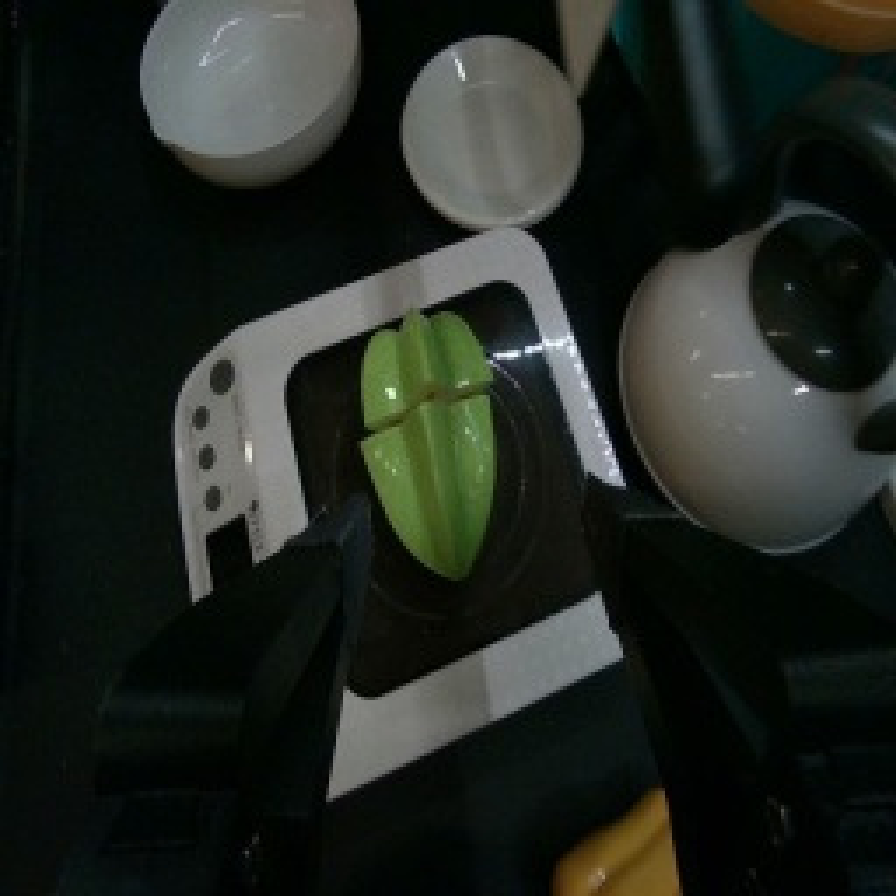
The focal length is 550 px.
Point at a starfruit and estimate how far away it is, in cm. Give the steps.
Pixel: (439, 435)
Opposite edges: (362, 446), (495, 446)
Apparent span = 495 - 362 = 133 px
Actual span ≈ 5.0 cm
Distance = focal length · actual span / apparent span = 550 · 5.0 / 133 = 20.7 cm
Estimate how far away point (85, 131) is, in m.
0.325
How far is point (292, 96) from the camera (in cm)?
31.3
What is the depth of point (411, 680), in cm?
21.5
